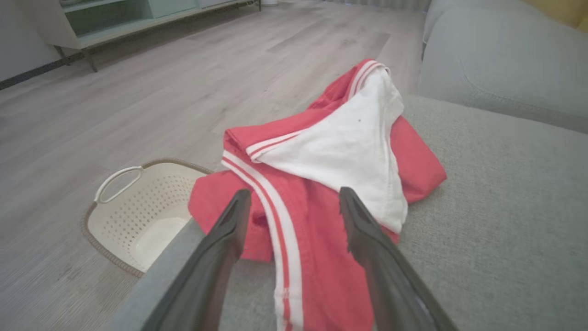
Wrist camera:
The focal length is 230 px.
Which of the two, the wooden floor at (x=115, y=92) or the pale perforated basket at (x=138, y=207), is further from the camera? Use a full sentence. Between the wooden floor at (x=115, y=92) and the pale perforated basket at (x=138, y=207), the greater distance from the camera belongs to the wooden floor.
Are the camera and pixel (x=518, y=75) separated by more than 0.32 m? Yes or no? Yes.
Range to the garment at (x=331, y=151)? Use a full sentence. The distance from the camera to the garment at (x=331, y=151) is 0.170 m.
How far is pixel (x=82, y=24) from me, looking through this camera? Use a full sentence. Along the camera's viewing axis, pixel (x=82, y=24) is 1.322 m out.
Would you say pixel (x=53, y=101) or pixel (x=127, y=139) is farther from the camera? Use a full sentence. Of pixel (x=53, y=101) and pixel (x=127, y=139), the one farther from the camera is pixel (x=53, y=101).
